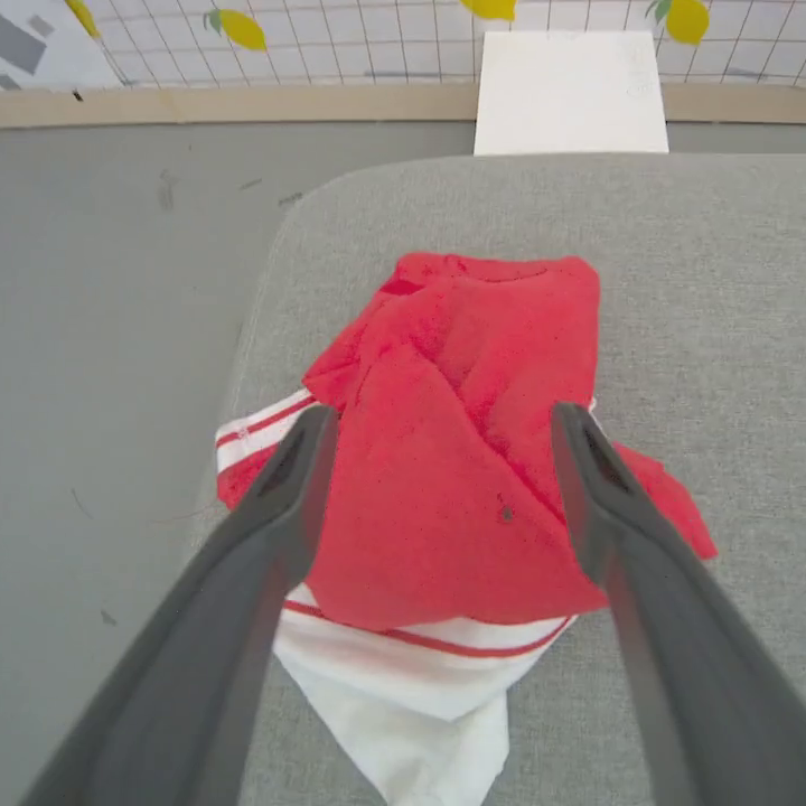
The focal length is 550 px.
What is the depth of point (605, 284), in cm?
27.6
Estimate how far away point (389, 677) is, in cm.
19.7
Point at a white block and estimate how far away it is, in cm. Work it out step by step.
Location: (570, 92)
Edges: (479, 93), (661, 90)
Span in the image = sqrt((661 - 479)^2 + (93 - 90)^2) = 182 px
Actual span: about 21.3 cm
Depth = focal length * actual span / span in the image = 550 * 21.3 / 182 = 64.4 cm
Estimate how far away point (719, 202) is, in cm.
29.7
